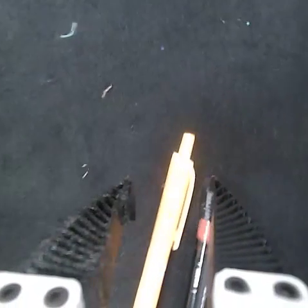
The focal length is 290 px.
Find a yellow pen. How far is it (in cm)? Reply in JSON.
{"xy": [169, 219], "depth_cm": 14.5}
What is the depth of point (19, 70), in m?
0.138
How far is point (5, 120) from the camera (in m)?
0.142
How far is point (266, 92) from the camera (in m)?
0.138
